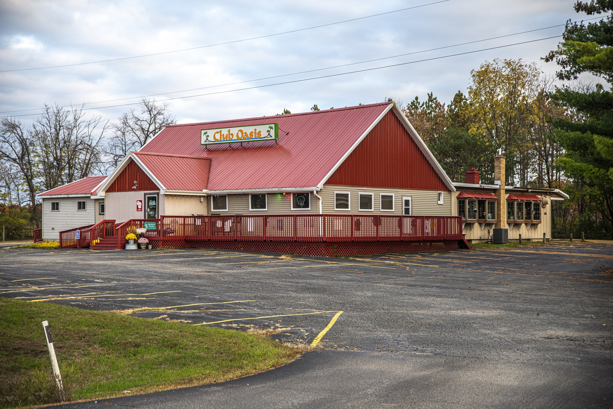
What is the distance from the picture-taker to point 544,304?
44.0 ft

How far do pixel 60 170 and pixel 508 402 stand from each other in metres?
56.7

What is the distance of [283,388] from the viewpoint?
23.2ft

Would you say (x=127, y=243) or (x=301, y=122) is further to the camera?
(x=301, y=122)

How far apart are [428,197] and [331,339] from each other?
27279 millimetres

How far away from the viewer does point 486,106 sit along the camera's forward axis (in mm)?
55156

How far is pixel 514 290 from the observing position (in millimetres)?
15836

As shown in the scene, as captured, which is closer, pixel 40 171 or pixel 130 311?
pixel 130 311

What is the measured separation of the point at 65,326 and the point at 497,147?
49474mm

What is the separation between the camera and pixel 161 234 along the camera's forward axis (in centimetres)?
3041

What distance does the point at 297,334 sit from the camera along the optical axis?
10172 millimetres

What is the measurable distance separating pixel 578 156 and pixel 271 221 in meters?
14.1

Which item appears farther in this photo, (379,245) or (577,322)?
(379,245)

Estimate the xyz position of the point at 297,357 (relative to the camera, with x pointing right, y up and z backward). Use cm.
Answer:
(-13, -228, -865)

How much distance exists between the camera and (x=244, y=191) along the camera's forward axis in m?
31.6

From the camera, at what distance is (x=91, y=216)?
3766 centimetres

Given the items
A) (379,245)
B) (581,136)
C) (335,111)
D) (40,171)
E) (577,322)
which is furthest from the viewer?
(40,171)

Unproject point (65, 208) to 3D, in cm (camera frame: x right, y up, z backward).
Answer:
(-1628, -26, -3928)

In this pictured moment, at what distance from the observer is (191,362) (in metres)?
8.20

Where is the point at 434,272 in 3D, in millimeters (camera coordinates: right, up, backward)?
(4610, -2431, -20859)

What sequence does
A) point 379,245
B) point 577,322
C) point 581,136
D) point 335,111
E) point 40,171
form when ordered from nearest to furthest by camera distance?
point 577,322, point 581,136, point 379,245, point 335,111, point 40,171

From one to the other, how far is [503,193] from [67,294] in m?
31.3

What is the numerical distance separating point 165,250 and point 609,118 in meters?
20.6
